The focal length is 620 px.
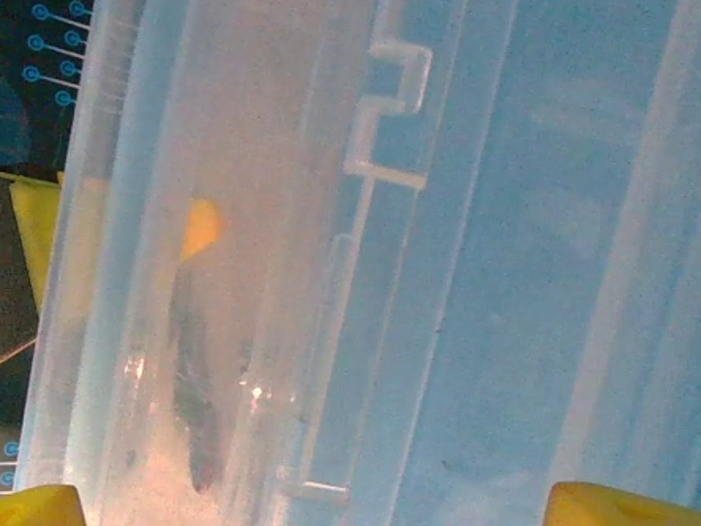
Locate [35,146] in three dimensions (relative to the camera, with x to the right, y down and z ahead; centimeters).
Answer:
(-37.5, -13.9, 71.1)

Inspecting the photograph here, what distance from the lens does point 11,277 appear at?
0.459 ft

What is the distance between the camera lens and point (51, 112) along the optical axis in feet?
2.361

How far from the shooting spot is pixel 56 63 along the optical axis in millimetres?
720

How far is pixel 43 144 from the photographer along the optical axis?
28.21 inches

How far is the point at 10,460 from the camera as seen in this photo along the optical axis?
71.0 cm

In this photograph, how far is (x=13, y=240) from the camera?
0.456 feet

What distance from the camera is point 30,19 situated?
701 mm

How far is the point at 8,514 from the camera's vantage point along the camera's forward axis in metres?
0.075

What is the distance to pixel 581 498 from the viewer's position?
85mm
